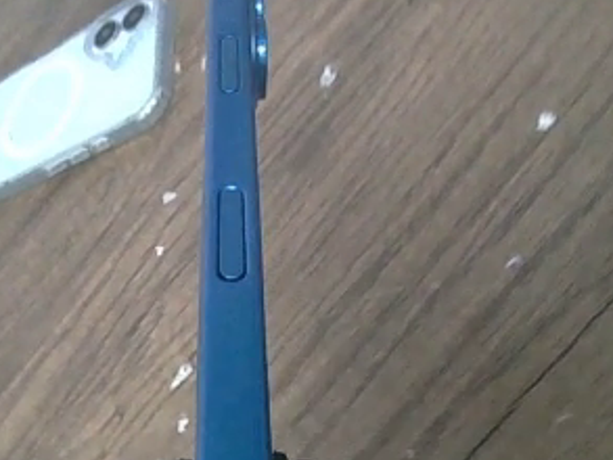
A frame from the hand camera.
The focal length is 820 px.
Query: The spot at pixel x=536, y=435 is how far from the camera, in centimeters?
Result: 20.7
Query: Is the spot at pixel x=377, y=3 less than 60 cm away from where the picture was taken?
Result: Yes
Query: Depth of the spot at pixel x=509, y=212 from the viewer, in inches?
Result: 9.3
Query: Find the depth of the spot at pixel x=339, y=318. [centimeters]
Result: 25.2
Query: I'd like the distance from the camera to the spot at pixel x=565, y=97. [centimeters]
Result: 24.1
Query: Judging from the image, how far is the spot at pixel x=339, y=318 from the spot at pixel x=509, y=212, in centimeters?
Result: 5.9
